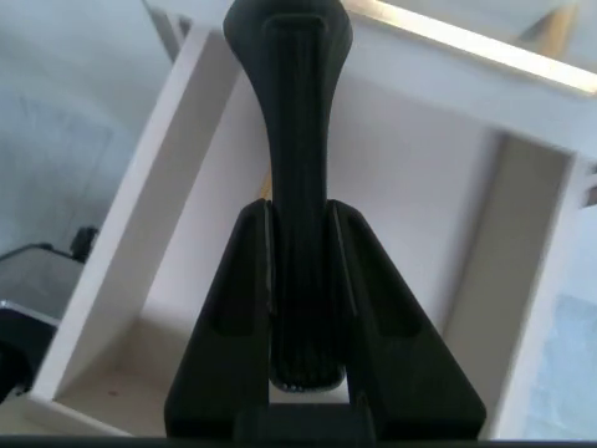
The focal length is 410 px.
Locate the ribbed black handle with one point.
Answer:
(290, 75)

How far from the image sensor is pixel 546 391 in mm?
839

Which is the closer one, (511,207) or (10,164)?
(511,207)

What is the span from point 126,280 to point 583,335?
88.1 centimetres

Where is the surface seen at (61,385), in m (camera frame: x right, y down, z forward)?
(-0.190, 0.129, 0.310)

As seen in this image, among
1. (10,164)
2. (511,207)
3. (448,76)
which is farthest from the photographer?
(10,164)

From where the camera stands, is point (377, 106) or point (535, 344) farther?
point (377, 106)

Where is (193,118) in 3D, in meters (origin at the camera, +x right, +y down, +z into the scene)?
(-0.100, -0.099, 0.376)

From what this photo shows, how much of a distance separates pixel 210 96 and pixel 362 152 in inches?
7.44

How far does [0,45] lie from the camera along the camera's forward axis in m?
0.48

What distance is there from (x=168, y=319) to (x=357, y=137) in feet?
0.99

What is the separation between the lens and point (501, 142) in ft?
1.60

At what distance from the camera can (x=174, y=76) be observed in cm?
33.3

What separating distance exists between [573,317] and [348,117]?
2.213 ft

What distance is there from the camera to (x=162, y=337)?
0.44 meters

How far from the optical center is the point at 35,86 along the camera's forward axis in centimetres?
61.5

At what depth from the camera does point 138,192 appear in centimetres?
31.9

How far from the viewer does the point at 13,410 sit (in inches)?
11.63
